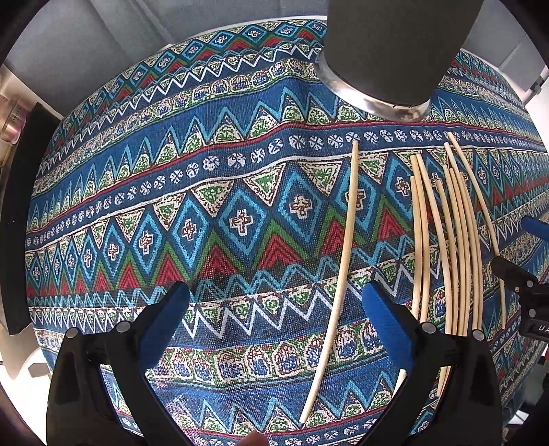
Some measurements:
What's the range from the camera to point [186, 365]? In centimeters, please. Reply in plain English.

Seen from the camera, point [186, 365] lies at a depth of 10.9 cm.

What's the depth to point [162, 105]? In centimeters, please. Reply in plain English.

The distance between the lens and point [162, 105] is 15.6 cm.

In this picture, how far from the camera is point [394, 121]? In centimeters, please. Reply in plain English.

Point [394, 121] appears at a camera distance of 13.6 cm.

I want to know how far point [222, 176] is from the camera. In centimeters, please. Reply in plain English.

Measured from the camera, point [222, 176] is 13.3 cm away.

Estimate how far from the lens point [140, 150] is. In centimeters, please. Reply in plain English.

The z-distance from the camera to point [140, 150] is 14.6 cm.

